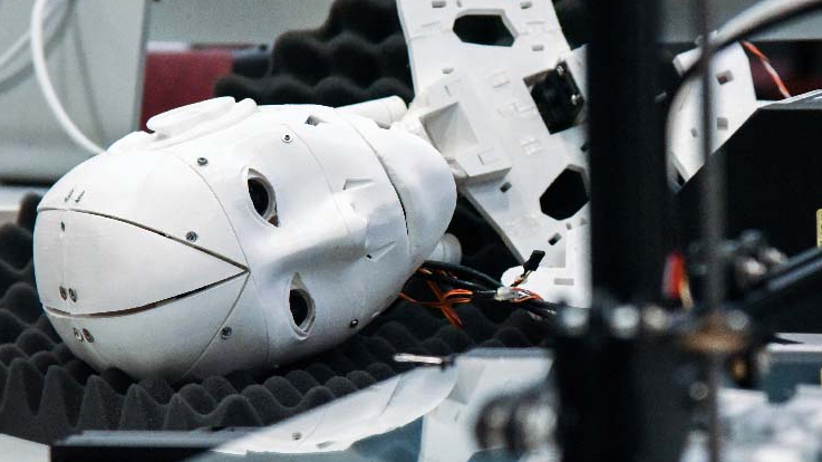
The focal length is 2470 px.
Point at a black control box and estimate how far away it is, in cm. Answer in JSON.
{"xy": [816, 190], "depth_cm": 140.5}
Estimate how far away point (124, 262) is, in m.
1.263
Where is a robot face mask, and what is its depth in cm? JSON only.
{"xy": [235, 236], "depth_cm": 127.5}
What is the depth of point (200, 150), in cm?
129.7
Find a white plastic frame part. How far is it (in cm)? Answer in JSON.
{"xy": [493, 86], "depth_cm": 155.5}
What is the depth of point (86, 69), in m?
1.828
